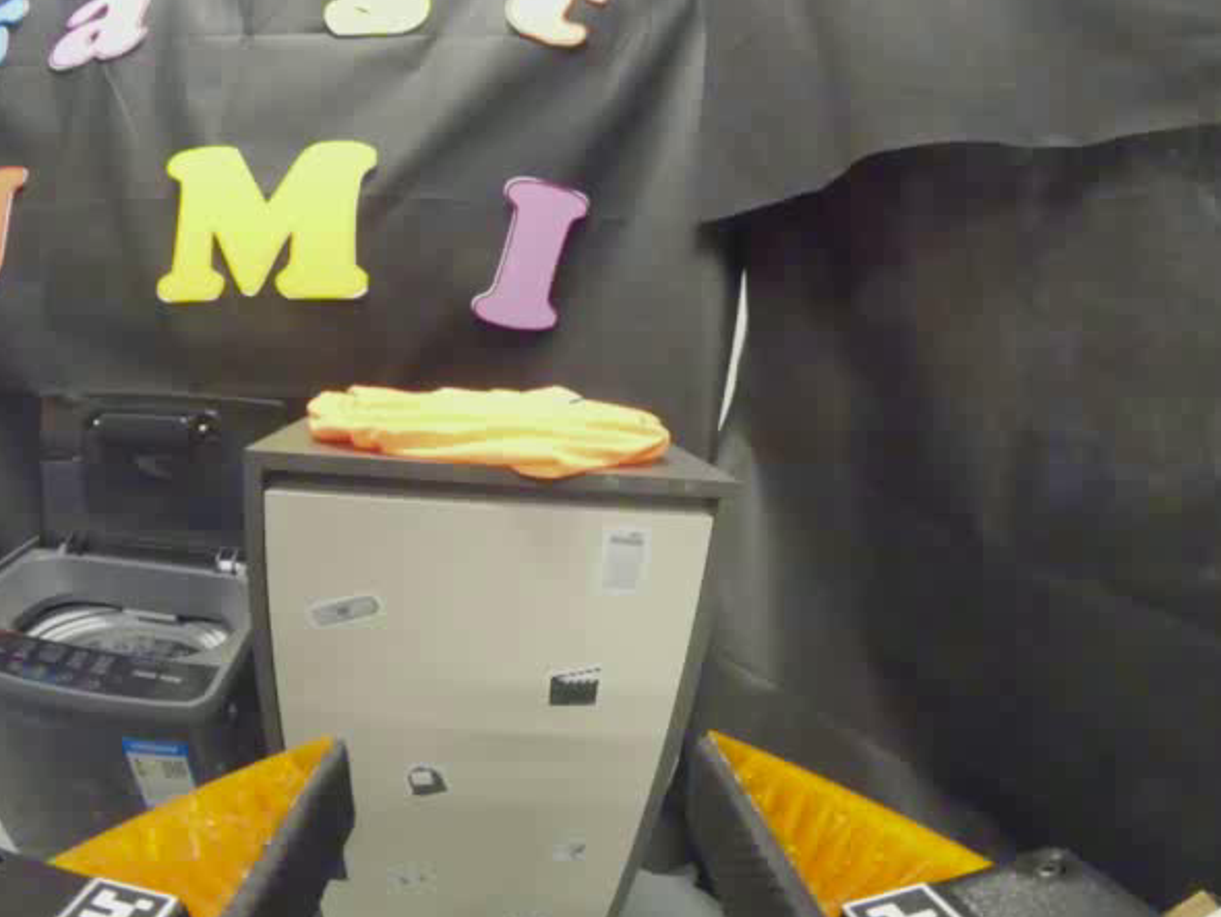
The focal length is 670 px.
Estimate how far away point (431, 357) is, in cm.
106.8
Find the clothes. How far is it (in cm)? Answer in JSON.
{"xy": [489, 427], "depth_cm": 51.0}
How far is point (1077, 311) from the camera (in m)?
0.420
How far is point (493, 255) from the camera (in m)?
1.036
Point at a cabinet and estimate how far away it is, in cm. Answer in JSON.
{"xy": [489, 708], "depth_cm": 49.9}
